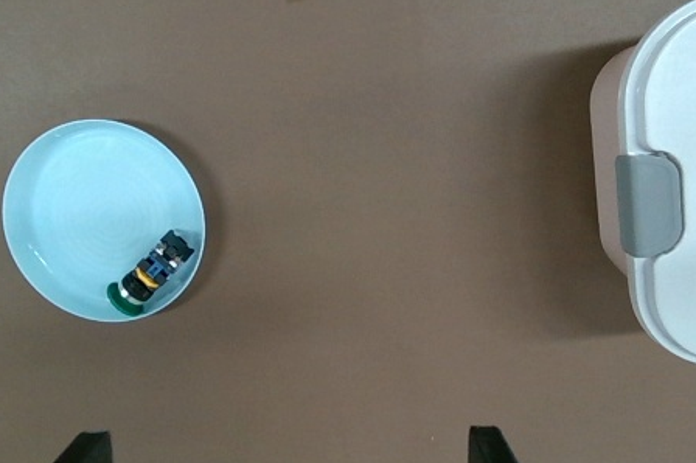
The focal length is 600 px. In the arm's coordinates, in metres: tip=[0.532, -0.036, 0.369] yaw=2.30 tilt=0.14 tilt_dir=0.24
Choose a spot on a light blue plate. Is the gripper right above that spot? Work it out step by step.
Light blue plate: at (95, 190)
Going straight down, the gripper lands at: (349, 191)
Gap right in the image ≈ -0.230 m
Gap up in the image ≈ 0.003 m
Image right, in the arm's axes = (cos(yaw), sin(yaw)) = (cos(2.30), sin(2.30)) = (-0.666, 0.746)
Image up, in the arm's axes = (-sin(yaw), cos(yaw)) = (-0.746, -0.666)
Move = gap right × image right + gap up × image up = -0.230 × (-0.666, 0.746) + 0.003 × (-0.746, -0.666) = (0.151, -0.174) m
Goal = tip + move = (0.532, -0.036) + (0.151, -0.174) = (0.683, -0.210) m
Length of the move = √(0.151² + (-0.174)²) = 0.230 m
Lined up (within 0.02 m)? 0.230 ≥ 0.02, so no
